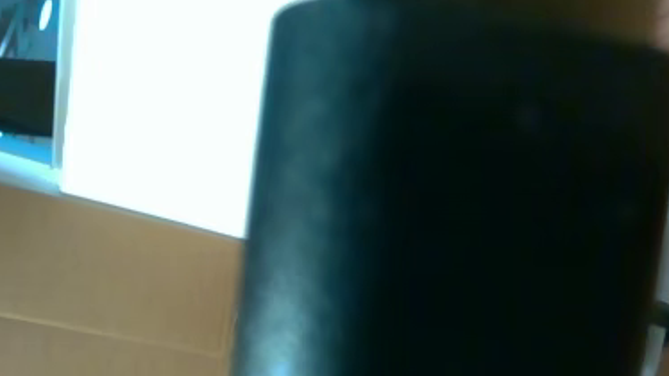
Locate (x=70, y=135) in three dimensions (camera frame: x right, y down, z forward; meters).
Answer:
(-0.378, -0.076, 0.813)

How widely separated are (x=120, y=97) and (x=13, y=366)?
0.446 metres

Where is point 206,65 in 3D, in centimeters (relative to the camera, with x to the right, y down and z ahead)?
(-14.4, -13.7, 65.1)

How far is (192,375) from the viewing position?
3.065ft

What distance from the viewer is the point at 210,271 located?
1.016m

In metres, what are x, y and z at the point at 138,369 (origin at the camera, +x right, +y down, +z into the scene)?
(-0.314, 0.292, 0.897)

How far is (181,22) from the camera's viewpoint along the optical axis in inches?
23.41

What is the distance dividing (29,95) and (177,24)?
1.145 feet

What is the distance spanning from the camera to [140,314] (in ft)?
3.058

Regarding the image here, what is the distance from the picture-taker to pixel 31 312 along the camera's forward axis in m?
0.860

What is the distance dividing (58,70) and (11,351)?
1.426 ft

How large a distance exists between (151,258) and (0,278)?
234 mm

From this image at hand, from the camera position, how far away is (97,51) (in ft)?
2.128

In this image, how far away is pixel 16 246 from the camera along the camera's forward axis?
35.02 inches

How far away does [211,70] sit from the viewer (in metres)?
0.659

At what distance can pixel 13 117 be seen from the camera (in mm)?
866
